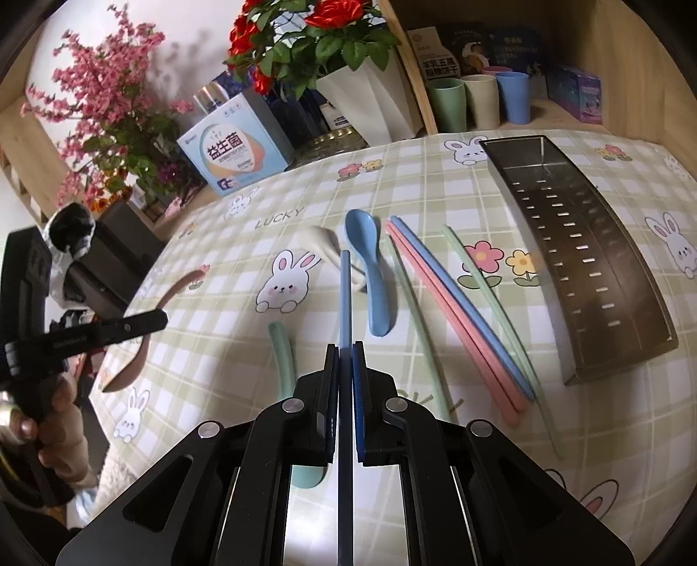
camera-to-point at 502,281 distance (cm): 19.4
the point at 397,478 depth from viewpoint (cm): 14.0
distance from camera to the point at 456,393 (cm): 16.0
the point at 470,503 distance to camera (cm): 4.9
